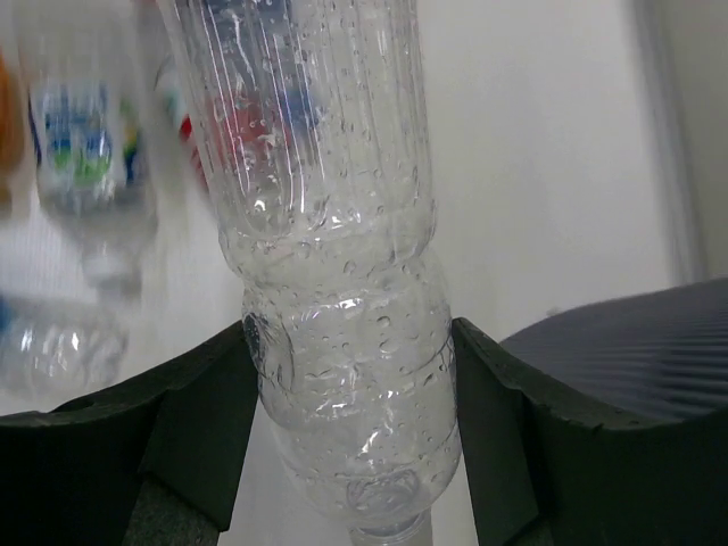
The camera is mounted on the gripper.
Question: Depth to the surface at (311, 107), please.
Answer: The surface at (311, 107) sits about 9.5 centimetres away.

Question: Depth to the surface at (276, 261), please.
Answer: The surface at (276, 261) sits about 10.5 centimetres away.

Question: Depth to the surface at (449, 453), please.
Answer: The surface at (449, 453) sits about 13.1 centimetres away.

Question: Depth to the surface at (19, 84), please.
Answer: The surface at (19, 84) sits about 35.0 centimetres away.

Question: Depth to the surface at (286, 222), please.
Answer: The surface at (286, 222) sits about 10.2 centimetres away.

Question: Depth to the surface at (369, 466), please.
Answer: The surface at (369, 466) sits about 11.8 centimetres away.

